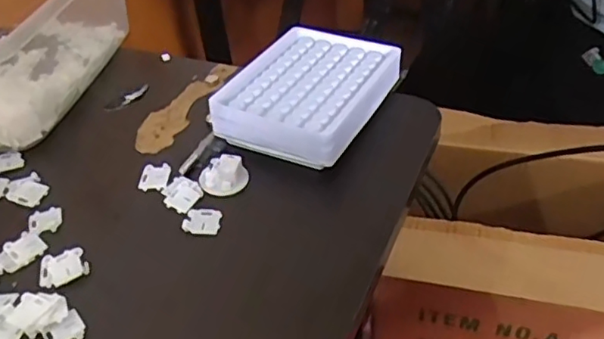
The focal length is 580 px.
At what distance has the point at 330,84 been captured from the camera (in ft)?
1.426

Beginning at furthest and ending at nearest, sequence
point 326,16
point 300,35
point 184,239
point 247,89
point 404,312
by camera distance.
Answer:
1. point 326,16
2. point 404,312
3. point 300,35
4. point 247,89
5. point 184,239

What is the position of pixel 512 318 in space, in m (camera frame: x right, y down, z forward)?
(0.190, 0.134, 0.526)

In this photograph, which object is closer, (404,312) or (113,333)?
(113,333)

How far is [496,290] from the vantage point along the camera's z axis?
510 mm

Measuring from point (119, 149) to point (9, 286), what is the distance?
0.436 feet

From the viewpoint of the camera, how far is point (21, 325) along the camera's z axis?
1.032 ft

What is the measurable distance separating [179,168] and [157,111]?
3.34 inches

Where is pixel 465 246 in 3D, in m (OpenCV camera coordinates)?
(0.158, 0.074, 0.564)

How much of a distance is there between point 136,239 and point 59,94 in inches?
6.59

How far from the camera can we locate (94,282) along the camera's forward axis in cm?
34.3

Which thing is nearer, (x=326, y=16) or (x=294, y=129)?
(x=294, y=129)

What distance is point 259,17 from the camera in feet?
4.762

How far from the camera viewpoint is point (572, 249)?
559 mm

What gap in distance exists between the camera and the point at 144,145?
44.4 centimetres

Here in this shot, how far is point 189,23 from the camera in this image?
0.884 metres

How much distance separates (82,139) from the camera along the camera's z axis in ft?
1.509

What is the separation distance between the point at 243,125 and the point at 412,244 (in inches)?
9.43

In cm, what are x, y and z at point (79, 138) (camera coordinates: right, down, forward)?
(-17.7, -2.5, 46.2)

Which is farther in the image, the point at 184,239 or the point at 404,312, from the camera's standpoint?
the point at 404,312

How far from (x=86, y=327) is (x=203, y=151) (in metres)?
0.151

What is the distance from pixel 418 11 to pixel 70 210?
56.1 centimetres

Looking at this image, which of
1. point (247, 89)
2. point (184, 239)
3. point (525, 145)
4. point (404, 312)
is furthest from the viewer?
point (525, 145)
